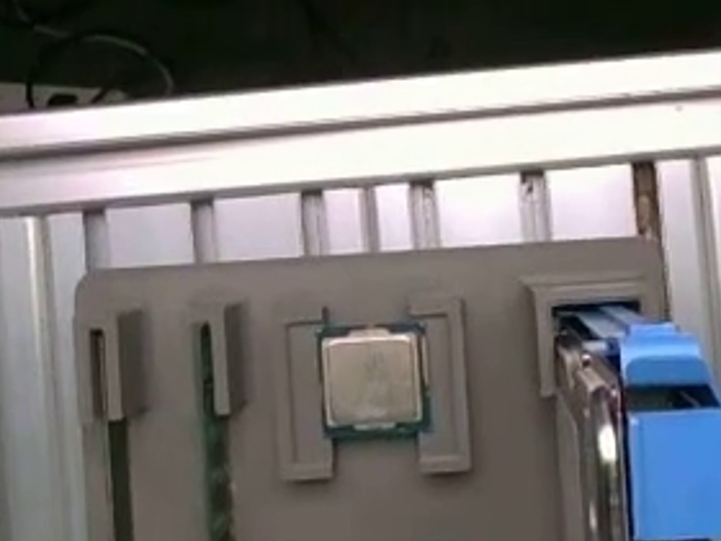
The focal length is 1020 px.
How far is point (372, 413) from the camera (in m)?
0.34
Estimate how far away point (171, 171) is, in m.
0.37
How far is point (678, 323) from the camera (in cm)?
36.2
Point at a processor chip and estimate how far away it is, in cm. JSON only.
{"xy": [372, 364], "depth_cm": 34.5}
